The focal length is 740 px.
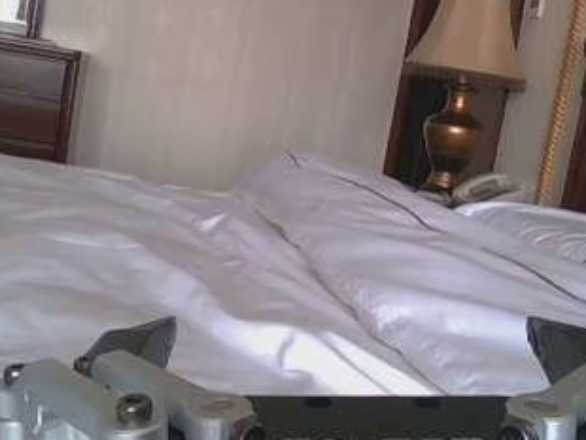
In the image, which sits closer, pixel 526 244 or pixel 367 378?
pixel 367 378

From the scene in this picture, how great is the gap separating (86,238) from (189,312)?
0.229 m

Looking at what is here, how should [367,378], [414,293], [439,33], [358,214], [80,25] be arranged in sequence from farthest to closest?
[80,25] → [439,33] → [358,214] → [414,293] → [367,378]

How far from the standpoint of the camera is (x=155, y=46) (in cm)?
357.4

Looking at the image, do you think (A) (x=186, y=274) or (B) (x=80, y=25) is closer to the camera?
(A) (x=186, y=274)

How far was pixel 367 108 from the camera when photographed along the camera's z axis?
3847 mm

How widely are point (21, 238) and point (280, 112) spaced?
2.893 metres

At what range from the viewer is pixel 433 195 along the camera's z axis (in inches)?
95.42

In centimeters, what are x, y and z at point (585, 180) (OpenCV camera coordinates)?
(84.2, -11.5, 210.3)

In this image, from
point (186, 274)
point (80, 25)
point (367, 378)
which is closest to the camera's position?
point (367, 378)

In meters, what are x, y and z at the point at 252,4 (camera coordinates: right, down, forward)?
(-0.202, -1.073, 3.623)

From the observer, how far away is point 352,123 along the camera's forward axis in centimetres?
384.8

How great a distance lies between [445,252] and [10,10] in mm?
3102

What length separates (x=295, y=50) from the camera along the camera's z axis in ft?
12.175

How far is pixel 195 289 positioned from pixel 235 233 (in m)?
0.375

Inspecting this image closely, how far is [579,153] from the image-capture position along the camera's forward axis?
6.922 feet

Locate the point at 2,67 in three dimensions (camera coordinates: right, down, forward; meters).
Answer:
(-1.185, -0.628, 3.018)

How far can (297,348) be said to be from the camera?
71.7 cm

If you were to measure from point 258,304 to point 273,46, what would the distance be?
2.981 metres

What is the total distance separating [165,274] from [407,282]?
286 mm

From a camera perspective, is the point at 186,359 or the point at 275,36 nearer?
the point at 186,359

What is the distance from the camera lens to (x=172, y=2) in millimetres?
3547

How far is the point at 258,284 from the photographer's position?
3.155ft
